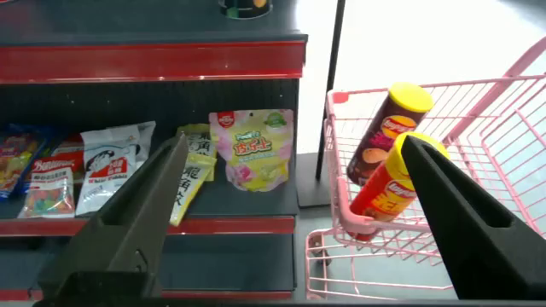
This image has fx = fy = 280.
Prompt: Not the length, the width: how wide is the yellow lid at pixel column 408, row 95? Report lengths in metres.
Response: 0.064m

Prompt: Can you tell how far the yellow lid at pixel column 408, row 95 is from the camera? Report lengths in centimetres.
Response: 42.1cm

